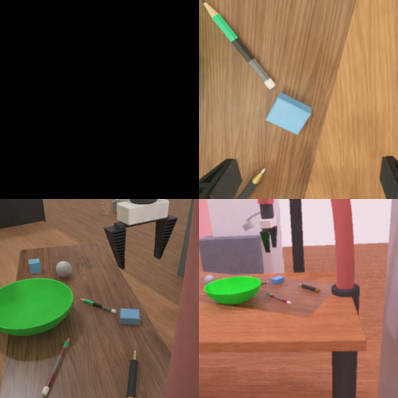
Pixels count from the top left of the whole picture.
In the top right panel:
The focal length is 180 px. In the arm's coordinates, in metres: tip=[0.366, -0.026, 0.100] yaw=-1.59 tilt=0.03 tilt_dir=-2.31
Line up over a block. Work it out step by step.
Block: at (289, 113)
Spot straight below the gripper: (315, 91)
Offset right in the picture ≈ -0.029 m
Offset up in the picture ≈ -0.019 m
Picture right, in the arm's axes = (cos(yaw), sin(yaw)) = (cos(-1.59), sin(-1.59)) = (-0.019, -1.000)
Picture up, in the arm's axes = (-sin(yaw), cos(yaw)) = (1.000, -0.019)
Move = offset right · picture right + offset up · picture up = -0.029 · (-0.019, -1.000) + (-0.019) · (1.000, -0.019) = (-0.018, 0.029) m
Target = tip + move = (0.366, -0.026) + (-0.018, 0.029) = (0.348, 0.003) m
Length of the move = √((-0.018)² + 0.029²) = 0.034 m
Lined up before moving (within 0.02 m)? 0.034 ≥ 0.02, so no
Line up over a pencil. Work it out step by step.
Pencil: at (239, 46)
Spot straight below the gripper: (315, 91)
Offset right in the picture ≈ -0.071 m
Offset up in the picture ≈ 0.052 m
Picture right, in the arm's axes = (cos(yaw), sin(yaw)) = (cos(-1.59), sin(-1.59)) = (-0.019, -1.000)
Picture up, in the arm's axes = (-sin(yaw), cos(yaw)) = (1.000, -0.019)
Move = offset right · picture right + offset up · picture up = -0.071 · (-0.019, -1.000) + 0.052 · (1.000, -0.019) = (0.053, 0.070) m
Target = tip + move = (0.366, -0.026) + (0.053, 0.070) = (0.419, 0.044) m
Length of the move = √(0.053² + 0.070²) = 0.088 m
Lined up before moving (within 0.02 m)? 0.088 ≥ 0.02, so no
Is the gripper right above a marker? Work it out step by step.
Marker: at (251, 186)
Spot straight below the gripper: (315, 91)
Offset right in the picture ≈ -0.092 m
Offset up in the picture ≈ -0.131 m
Picture right, in the arm's axes = (cos(yaw), sin(yaw)) = (cos(-1.59), sin(-1.59)) = (-0.019, -1.000)
Picture up, in the arm's axes = (-sin(yaw), cos(yaw)) = (1.000, -0.019)
Move = offset right · picture right + offset up · picture up = -0.092 · (-0.019, -1.000) + (-0.131) · (1.000, -0.019) = (-0.129, 0.094) m
Target = tip + move = (0.366, -0.026) + (-0.129, 0.094) = (0.237, 0.068) m
Length of the move = √((-0.129)² + 0.094²) = 0.160 m
Lined up (within 0.02 m)? 0.160 ≥ 0.02, so no
